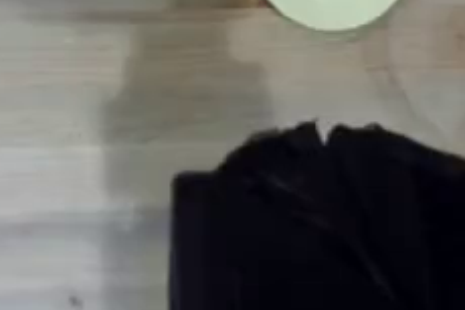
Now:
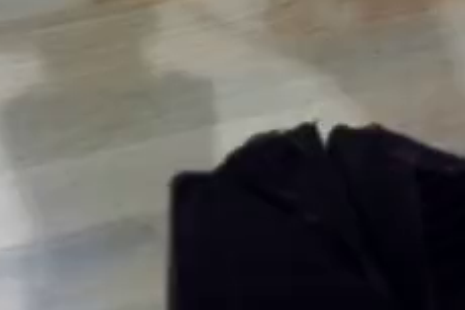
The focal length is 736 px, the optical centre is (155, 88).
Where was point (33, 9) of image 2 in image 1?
[120, 5]
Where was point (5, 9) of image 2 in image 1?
[95, 0]
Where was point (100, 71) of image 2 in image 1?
[170, 71]
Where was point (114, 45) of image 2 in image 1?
[187, 50]
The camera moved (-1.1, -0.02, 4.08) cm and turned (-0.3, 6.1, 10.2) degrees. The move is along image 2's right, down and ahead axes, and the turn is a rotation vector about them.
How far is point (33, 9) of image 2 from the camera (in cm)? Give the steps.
In image 1: (120, 5)
Lens distortion: small
With the camera's turn undone = (120, 5) rotated by (0.3, -6.1, -10.2) degrees = (26, 15)
Disparity in x = 26 - 33 = -7 px, too small to triangulate
Depth: about 45.6 cm
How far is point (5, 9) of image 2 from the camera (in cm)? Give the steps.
In image 1: (95, 0)
Lens distortion: small
With the camera's turn undone = (95, 0) rotated by (0.3, -6.1, -10.2) degrees = (0, 14)
Disparity in x = 0 - 5 = -5 px, too small to triangulate
Depth: about 45.2 cm
